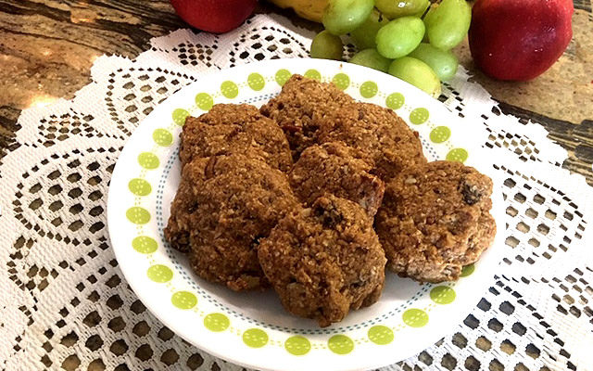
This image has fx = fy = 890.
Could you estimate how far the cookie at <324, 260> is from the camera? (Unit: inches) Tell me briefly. The cookie at <324, 260> appears at a camera distance of 16.8in.
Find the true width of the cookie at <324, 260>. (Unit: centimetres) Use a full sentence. The physical width of the cookie at <324, 260> comes out to 6.0cm.
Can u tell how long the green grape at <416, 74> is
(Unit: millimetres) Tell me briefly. Physically, the green grape at <416, 74> is about 34mm in length.
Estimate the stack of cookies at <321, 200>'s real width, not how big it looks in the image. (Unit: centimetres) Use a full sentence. The real width of the stack of cookies at <321, 200> is roughly 15.9cm.
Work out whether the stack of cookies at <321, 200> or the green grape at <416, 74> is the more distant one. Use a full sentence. Checking the stack of cookies at <321, 200> against the green grape at <416, 74>, the farther from the camera turns out to be the green grape.
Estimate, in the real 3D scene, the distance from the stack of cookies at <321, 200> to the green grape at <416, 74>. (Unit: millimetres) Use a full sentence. In the real scene, the stack of cookies at <321, 200> and the green grape at <416, 74> are separated by 150mm, point to point.
